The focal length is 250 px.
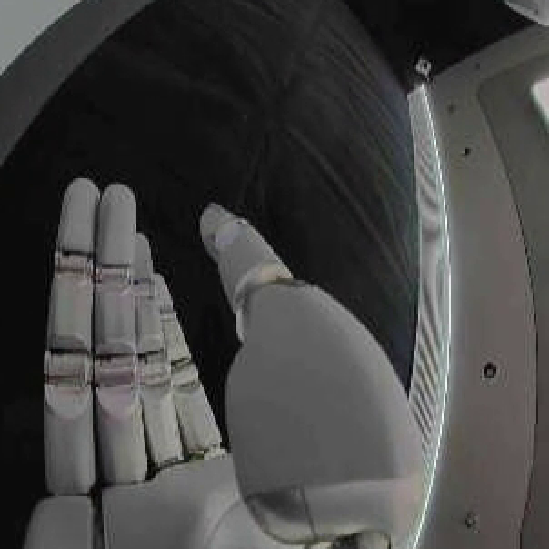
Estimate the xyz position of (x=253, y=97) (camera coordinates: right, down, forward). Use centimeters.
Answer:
(-6.6, -60.1, 95.4)

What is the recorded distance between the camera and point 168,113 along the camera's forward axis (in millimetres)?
701

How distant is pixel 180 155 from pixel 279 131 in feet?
1.544

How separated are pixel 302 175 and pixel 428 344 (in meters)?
1.367

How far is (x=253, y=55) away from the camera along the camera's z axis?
1004 mm

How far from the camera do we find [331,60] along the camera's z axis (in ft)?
4.884

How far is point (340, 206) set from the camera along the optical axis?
1.212m

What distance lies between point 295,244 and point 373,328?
61.8cm

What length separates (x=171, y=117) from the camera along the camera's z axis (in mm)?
708

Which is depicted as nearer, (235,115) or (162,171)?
(162,171)

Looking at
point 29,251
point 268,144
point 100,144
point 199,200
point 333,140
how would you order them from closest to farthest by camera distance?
point 29,251 → point 100,144 → point 199,200 → point 268,144 → point 333,140

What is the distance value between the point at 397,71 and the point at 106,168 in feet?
10.987

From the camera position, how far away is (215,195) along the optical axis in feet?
2.544

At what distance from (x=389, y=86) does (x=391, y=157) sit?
992 mm

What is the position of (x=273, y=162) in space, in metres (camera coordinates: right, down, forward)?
(0.005, -0.359, 0.964)

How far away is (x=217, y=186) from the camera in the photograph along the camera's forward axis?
0.784 meters

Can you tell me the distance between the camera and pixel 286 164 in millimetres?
1007

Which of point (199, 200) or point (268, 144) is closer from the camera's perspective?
point (199, 200)

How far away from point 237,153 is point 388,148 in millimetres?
1461

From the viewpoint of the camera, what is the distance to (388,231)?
1.525 meters

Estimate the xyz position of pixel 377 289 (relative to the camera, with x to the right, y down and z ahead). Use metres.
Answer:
(0.576, 0.058, 1.334)

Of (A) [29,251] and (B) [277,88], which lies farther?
(B) [277,88]

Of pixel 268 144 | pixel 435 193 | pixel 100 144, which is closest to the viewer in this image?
pixel 100 144
